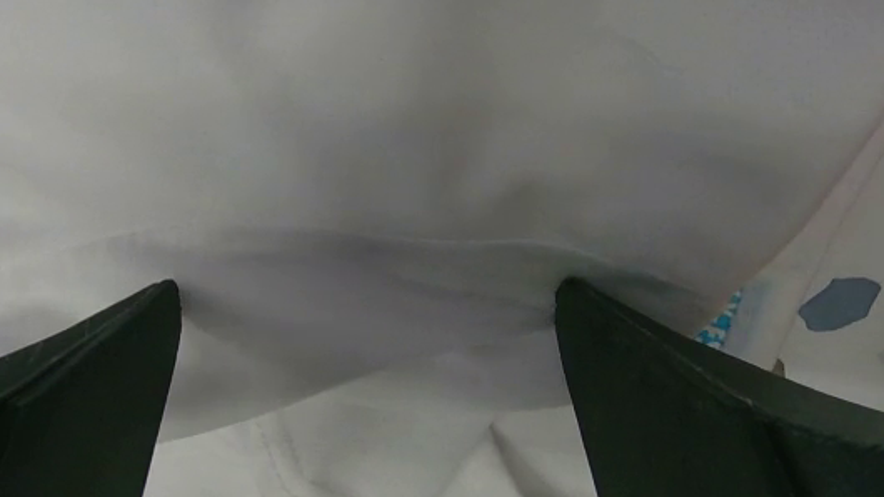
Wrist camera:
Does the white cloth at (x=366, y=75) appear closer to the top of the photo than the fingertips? yes
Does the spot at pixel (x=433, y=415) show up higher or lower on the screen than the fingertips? lower
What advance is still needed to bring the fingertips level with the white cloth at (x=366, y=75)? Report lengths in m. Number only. 0.027
